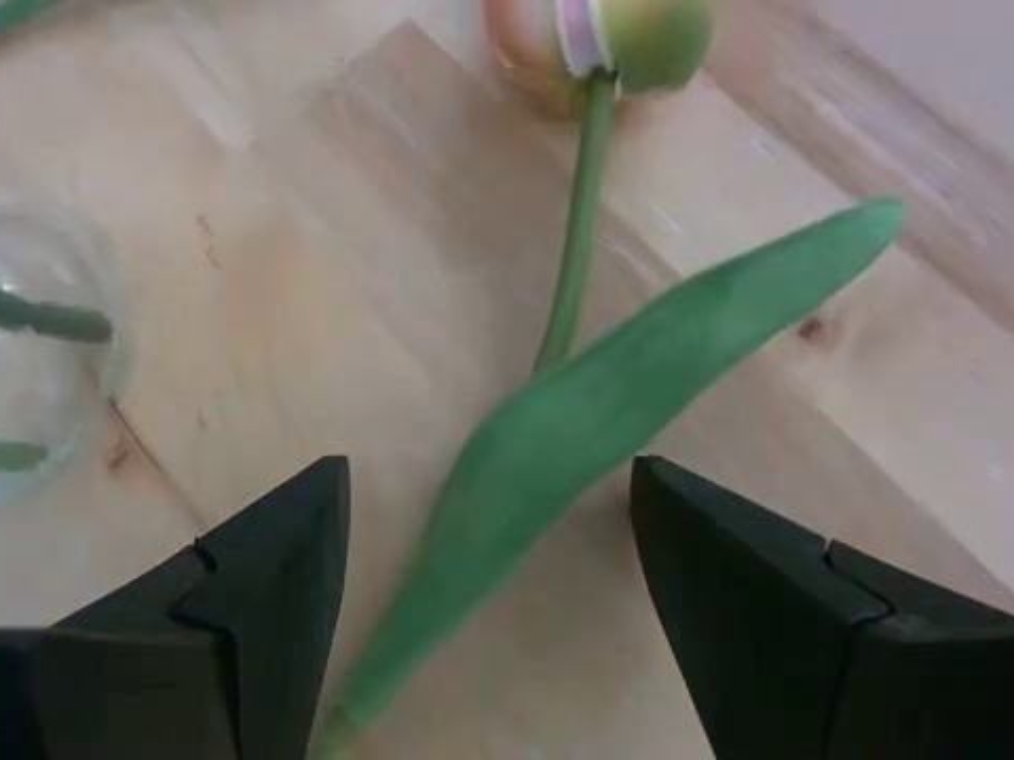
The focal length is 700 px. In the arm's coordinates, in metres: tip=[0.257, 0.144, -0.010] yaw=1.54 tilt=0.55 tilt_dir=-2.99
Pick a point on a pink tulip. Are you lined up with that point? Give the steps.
Pink tulip: at (603, 32)
Spot straight below the gripper: (509, 492)
Error right in the image ≈ 0.016 m
Error up in the image ≈ 0.068 m
Image right, in the arm's axes = (cos(yaw), sin(yaw)) = (cos(1.54), sin(1.54)) = (0.031, 1.000)
Image up, in the arm's axes = (-sin(yaw), cos(yaw)) = (-1.000, 0.031)
Move = error right * image right + error up * image up = 0.016 * (0.031, 1.000) + 0.068 * (-1.000, 0.031) = (-0.068, 0.018) m
Target = tip + move = (0.257, 0.144) + (-0.068, 0.018) = (0.189, 0.162) m
Distance to move = sqrt((-0.068)^2 + 0.018^2) = 0.070 m
Lined up (within 0.02 m)? 0.070 >= 0.02, so no
